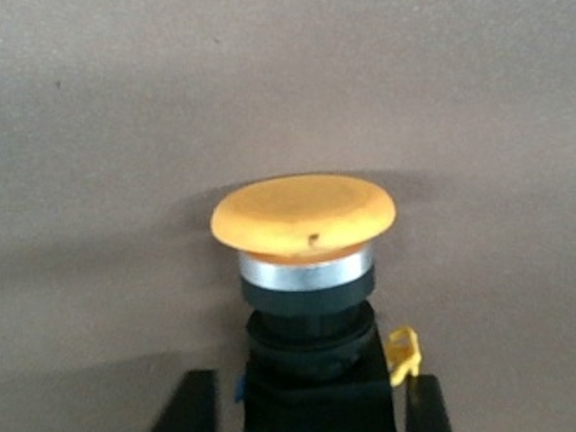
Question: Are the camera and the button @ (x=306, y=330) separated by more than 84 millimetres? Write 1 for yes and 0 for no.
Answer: 1

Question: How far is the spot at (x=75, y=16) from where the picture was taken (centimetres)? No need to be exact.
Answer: roughly 15 centimetres

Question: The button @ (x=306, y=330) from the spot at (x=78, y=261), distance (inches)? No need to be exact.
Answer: roughly 2 inches

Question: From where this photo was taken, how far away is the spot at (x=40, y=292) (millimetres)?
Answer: roughly 166 millimetres

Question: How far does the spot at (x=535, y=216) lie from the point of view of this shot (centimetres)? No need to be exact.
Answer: roughly 16 centimetres

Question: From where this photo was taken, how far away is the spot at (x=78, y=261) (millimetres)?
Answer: roughly 164 millimetres

